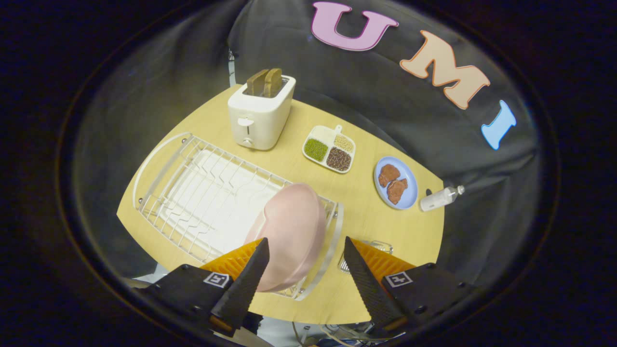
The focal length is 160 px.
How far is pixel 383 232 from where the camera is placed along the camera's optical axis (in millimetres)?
403

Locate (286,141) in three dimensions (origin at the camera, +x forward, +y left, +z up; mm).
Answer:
(454, 76, 129)

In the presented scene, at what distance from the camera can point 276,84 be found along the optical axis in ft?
1.05

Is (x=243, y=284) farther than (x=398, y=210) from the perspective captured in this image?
No

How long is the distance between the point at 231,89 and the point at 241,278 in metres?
0.75

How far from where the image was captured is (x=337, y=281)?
317 mm

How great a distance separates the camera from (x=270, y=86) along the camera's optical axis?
0.30 meters

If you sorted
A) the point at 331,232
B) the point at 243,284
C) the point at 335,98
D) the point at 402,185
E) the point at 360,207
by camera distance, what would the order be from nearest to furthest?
the point at 243,284
the point at 331,232
the point at 360,207
the point at 402,185
the point at 335,98

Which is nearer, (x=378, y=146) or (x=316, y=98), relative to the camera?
(x=378, y=146)

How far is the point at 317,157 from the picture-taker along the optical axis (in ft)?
1.44

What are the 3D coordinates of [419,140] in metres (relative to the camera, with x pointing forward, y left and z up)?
(0.578, -0.494, 0.209)

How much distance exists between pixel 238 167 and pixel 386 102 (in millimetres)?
612

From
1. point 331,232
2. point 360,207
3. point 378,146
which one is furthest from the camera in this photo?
point 378,146

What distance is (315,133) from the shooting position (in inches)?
18.89

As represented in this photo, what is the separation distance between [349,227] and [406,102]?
580 millimetres

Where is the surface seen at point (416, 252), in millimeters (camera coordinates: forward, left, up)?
(396, -359, -288)

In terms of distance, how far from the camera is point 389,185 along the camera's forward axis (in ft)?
1.51

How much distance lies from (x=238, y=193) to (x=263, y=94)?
0.29m

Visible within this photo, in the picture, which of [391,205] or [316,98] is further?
[316,98]

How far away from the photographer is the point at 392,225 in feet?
1.37

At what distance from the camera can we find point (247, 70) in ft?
1.71

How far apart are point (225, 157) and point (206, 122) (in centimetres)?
20.2

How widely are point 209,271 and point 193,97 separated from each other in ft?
2.47
